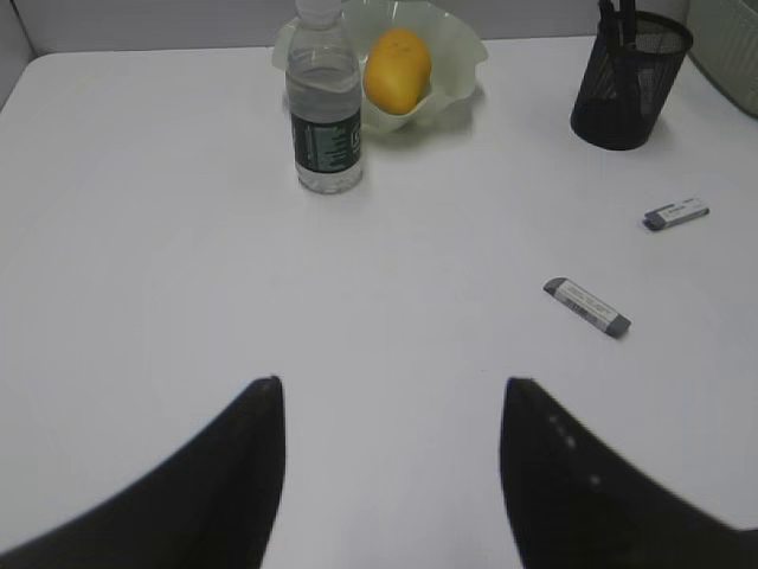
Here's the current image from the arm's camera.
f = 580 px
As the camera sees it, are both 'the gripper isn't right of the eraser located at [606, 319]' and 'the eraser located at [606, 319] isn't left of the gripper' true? yes
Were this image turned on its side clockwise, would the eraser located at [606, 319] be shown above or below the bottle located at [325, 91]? below
